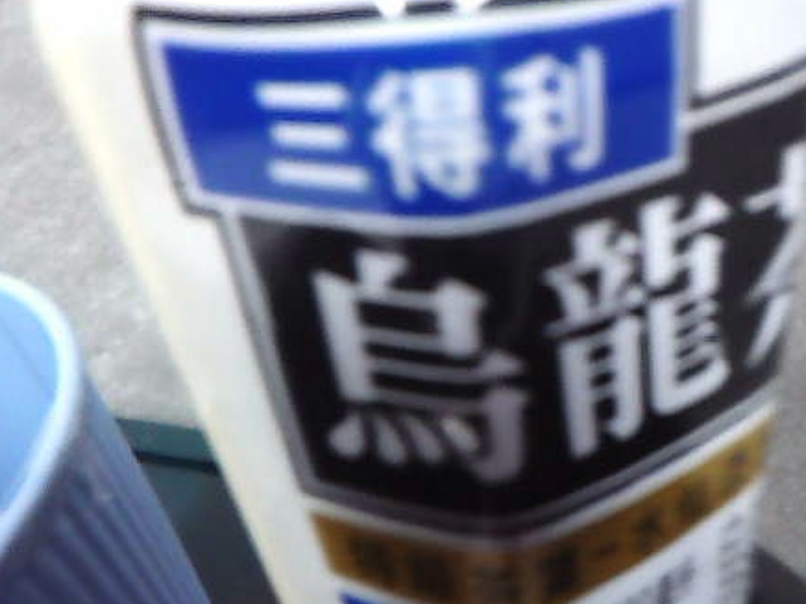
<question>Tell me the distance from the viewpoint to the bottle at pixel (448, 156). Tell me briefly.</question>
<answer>2.1 inches.</answer>
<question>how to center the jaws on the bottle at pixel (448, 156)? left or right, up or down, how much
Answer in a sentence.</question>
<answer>Move the gripper 0.2 inches left and 2.5 inches up.</answer>
